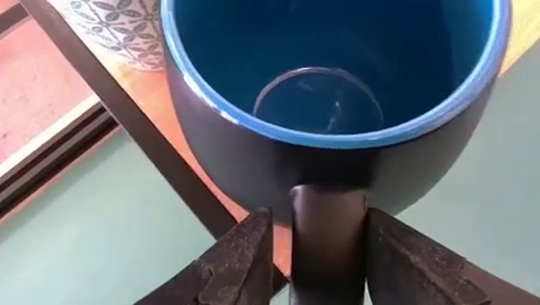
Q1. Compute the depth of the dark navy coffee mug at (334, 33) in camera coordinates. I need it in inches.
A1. ~5.8 inches

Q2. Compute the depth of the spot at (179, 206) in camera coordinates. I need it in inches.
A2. ~13.5 inches

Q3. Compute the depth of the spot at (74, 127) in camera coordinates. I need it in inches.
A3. ~14.0 inches

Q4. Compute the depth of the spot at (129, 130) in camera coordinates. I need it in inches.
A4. ~8.2 inches

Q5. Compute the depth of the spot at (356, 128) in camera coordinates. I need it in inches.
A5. ~5.9 inches

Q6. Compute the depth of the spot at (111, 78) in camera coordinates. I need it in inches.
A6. ~8.5 inches

